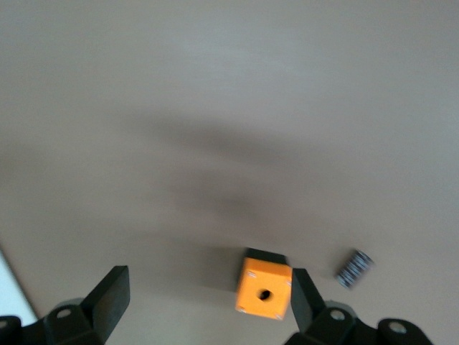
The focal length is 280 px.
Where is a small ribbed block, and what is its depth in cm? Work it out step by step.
Position in the image: (354, 269)
Edge pixels: (340, 282), (367, 254)
Size in pixels = sqrt((367 - 340)^2 + (282 - 254)^2) = 39 px
Real size: about 6.4 cm
Depth = focal length * real size / size in pixels = 280 * 6.4 / 39 = 45.9 cm
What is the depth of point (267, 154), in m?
0.422
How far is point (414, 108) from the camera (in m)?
0.401
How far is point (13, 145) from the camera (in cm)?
42.2
